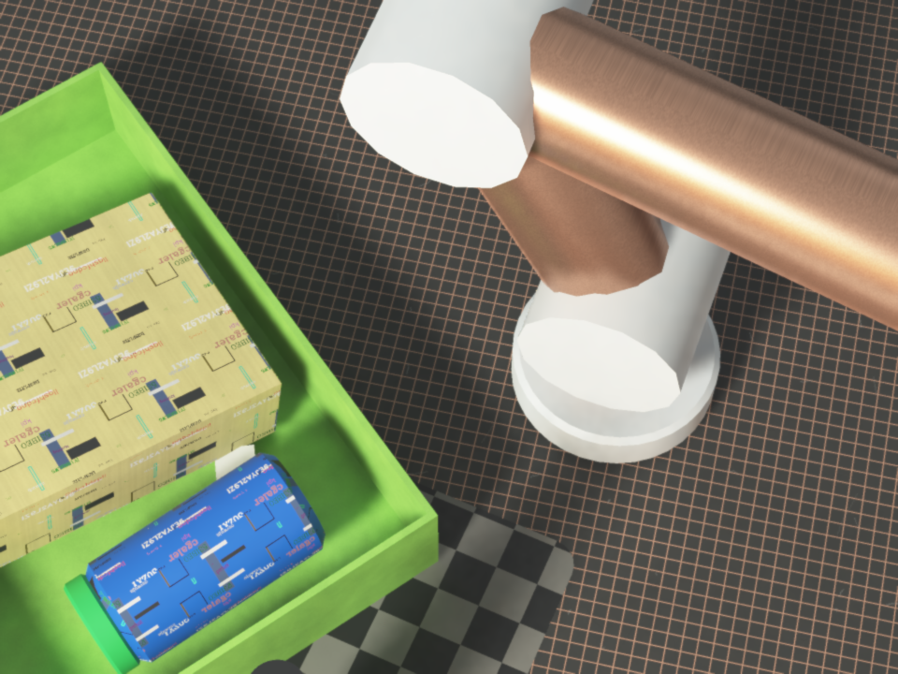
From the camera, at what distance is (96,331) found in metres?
1.166

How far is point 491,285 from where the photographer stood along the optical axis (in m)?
1.280

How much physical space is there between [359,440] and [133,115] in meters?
0.272

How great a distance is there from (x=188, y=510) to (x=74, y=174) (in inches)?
12.13

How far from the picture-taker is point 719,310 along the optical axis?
1.271 m

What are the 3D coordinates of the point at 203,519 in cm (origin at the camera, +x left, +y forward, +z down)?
(14.5, 111.8, 10.8)

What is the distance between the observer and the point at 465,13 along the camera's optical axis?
938 mm

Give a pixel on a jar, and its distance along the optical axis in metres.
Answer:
(195, 563), 1.108 metres

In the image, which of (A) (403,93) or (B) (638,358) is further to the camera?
(B) (638,358)

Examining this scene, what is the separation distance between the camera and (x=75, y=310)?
1.172 metres

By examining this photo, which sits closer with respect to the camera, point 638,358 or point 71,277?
point 638,358

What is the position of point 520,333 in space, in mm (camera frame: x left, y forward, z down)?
(-43, 1127, -2)

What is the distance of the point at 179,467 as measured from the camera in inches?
46.23

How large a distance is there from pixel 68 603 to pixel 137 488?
0.279ft

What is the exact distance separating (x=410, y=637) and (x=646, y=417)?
0.668 ft

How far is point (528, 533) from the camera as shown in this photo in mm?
1197

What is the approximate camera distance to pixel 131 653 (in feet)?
3.638

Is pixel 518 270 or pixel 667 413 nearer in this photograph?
pixel 667 413
